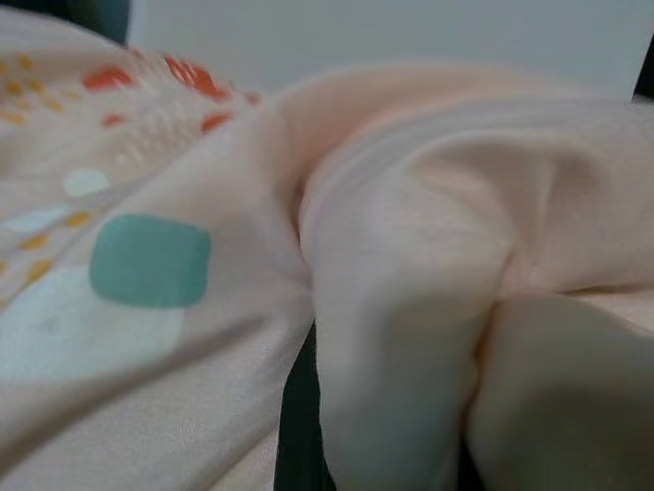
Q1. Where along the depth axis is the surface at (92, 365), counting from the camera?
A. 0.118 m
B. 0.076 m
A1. B

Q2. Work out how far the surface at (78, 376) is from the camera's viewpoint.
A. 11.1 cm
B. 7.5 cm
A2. B

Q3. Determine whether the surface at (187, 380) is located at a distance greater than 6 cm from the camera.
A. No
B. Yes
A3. B

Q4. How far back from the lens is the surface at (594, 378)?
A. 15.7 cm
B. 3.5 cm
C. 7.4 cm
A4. C

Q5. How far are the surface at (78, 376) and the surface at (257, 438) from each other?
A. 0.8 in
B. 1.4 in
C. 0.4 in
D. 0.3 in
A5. B

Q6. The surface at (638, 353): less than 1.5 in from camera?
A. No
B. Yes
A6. A

